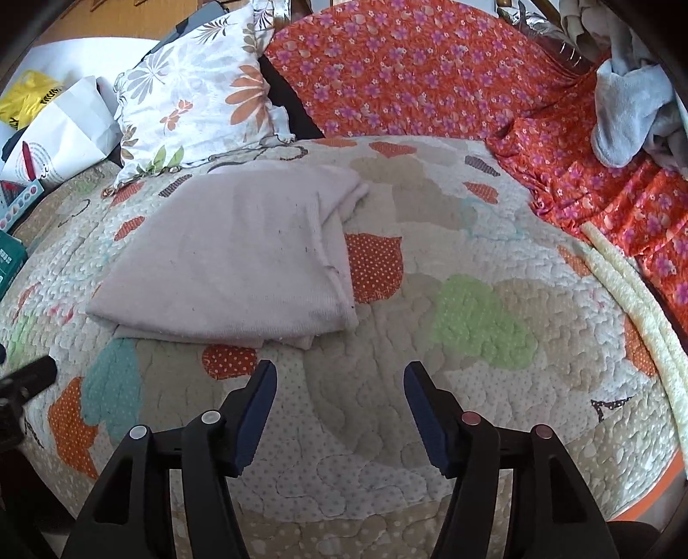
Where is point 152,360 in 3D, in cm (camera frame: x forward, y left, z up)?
(15.5, 13.8, -4.7)

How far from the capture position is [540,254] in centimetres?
24.3

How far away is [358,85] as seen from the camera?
44.4cm

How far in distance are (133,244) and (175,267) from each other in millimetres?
77

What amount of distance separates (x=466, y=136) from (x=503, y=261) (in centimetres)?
47.8

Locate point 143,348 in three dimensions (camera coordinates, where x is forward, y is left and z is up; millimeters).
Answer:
(161, 153, -40)

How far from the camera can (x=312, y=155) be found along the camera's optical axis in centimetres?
40.8

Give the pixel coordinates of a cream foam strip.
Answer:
[632, 296]

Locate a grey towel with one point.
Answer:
[623, 115]

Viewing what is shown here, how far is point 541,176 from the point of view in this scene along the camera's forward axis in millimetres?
339

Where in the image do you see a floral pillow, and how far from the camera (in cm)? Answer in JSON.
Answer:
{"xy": [198, 99], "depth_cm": 37.0}

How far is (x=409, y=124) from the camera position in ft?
1.661

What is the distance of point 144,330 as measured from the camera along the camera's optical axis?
0.495 ft

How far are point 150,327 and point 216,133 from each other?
0.453 metres

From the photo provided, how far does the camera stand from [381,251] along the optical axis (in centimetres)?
24.1

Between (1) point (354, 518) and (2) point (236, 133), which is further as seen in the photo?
(2) point (236, 133)

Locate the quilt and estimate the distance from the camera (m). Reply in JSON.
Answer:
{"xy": [473, 257], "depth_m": 0.237}

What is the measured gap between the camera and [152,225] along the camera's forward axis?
211 millimetres

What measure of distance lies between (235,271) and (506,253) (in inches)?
10.44

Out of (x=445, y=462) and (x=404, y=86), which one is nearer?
(x=445, y=462)

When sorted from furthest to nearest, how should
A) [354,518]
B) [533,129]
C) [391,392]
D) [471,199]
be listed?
[533,129]
[471,199]
[391,392]
[354,518]

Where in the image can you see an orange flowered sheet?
(409, 72)
